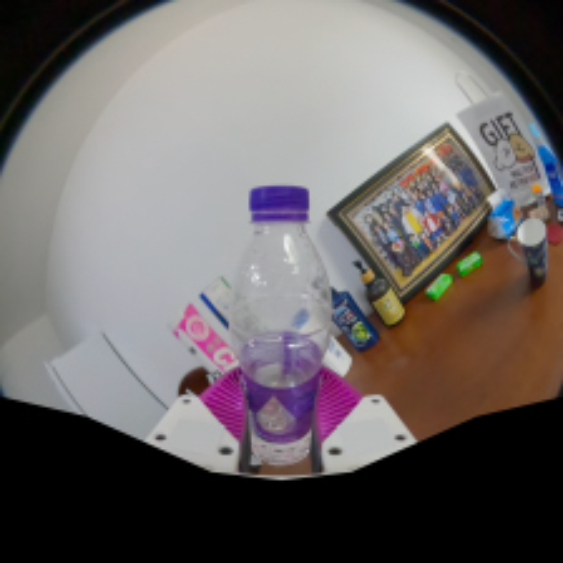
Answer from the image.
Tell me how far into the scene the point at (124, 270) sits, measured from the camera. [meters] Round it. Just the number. 0.79
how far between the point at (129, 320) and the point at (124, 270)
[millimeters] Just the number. 250
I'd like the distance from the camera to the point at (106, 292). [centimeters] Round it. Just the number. 85
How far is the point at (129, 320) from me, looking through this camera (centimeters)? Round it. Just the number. 86
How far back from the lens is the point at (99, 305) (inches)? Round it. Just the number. 35
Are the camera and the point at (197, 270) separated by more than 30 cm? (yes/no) Yes.
